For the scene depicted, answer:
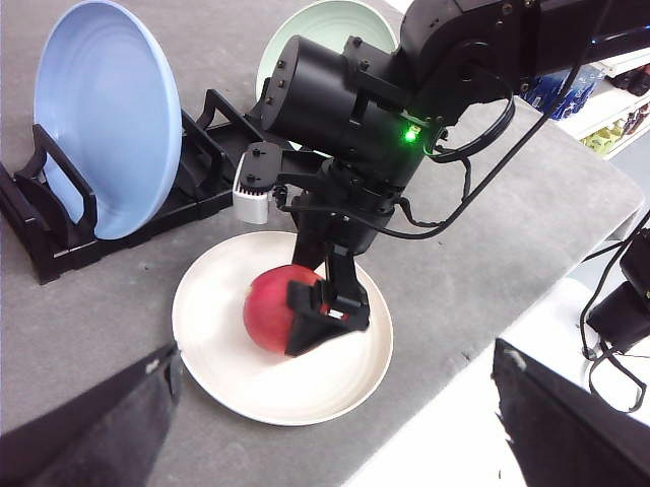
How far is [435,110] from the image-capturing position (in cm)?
29.0

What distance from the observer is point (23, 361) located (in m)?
0.356

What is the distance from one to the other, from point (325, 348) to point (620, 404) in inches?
13.30

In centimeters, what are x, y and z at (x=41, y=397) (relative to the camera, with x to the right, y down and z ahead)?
(-22.0, 11.5, 34.3)

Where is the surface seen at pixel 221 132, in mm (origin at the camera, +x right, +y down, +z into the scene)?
(-147, -140, 584)

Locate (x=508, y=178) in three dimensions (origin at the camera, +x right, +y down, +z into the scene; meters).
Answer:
(0.278, -0.106, 0.755)

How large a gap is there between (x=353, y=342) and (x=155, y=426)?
13.76 inches

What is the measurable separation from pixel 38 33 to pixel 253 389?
1.920 feet

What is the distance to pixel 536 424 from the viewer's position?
0.100 m

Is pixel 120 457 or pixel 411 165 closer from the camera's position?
pixel 120 457

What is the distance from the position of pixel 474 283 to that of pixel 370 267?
0.136 metres

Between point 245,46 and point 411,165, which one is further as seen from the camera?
point 245,46

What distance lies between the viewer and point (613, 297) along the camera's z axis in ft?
1.825

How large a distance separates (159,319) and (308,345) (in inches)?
5.77

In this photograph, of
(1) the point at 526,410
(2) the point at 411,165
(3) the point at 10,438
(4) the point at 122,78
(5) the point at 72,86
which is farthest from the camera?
(5) the point at 72,86

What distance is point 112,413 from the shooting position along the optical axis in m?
0.089

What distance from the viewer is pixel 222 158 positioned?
47.3 centimetres

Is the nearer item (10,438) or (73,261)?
(10,438)

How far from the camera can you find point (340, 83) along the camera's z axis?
280 mm

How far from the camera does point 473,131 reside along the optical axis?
2.713 feet

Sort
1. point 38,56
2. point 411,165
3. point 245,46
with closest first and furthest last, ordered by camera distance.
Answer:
point 411,165, point 38,56, point 245,46

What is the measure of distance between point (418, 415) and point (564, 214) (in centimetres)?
46.4

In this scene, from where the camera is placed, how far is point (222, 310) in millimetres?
430
